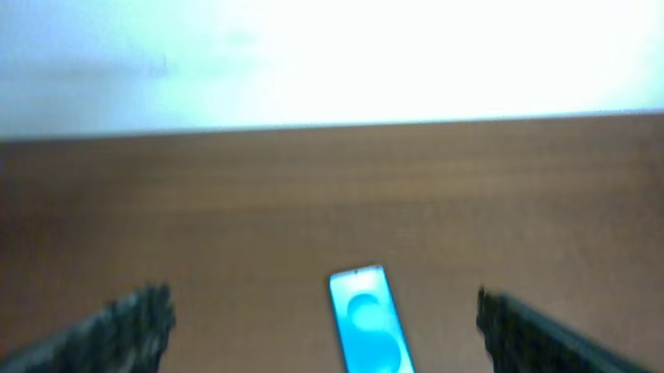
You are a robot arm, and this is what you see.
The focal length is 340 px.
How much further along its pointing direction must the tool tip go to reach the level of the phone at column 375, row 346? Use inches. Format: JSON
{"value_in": 8}
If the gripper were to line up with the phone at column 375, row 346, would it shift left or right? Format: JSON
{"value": "right"}
